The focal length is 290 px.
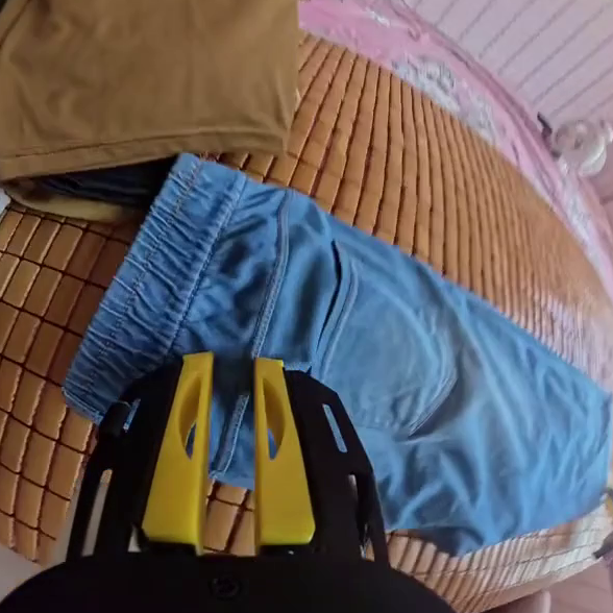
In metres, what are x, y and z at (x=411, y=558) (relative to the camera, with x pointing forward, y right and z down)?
(0.194, 0.110, 0.213)

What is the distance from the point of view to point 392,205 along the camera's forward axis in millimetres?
287

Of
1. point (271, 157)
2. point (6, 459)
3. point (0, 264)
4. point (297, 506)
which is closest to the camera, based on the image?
point (297, 506)

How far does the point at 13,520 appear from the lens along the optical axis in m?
0.090

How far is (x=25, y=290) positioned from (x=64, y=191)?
0.082 m

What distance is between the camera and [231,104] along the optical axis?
0.166m

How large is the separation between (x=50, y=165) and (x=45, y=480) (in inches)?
7.50

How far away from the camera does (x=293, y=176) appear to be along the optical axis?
0.253 meters

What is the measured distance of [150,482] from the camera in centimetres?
5.6

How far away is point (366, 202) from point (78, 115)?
237mm

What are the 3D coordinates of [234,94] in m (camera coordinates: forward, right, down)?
(0.162, -0.038, -0.140)

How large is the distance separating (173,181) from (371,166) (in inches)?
8.44

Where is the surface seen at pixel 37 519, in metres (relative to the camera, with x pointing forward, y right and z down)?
(0.099, -0.170, 0.136)

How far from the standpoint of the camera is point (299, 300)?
0.168 meters

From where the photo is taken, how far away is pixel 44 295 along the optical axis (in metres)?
0.146

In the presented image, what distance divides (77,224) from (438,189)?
14.72 inches

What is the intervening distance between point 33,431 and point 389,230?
0.328 m

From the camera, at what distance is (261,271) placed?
0.162 metres

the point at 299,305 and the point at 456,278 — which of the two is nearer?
the point at 299,305

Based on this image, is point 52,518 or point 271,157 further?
point 271,157

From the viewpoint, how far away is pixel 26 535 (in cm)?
9.1

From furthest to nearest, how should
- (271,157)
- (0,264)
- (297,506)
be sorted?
(271,157), (0,264), (297,506)

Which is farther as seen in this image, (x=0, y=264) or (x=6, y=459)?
(x=0, y=264)
